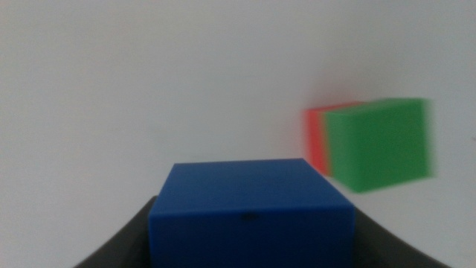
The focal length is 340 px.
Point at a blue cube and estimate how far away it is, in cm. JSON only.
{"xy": [255, 213], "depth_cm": 9.3}
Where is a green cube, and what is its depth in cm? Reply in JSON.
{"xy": [377, 131], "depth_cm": 20.7}
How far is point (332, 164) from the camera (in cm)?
25.0
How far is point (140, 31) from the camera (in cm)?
28.3
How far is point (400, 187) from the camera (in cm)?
31.2
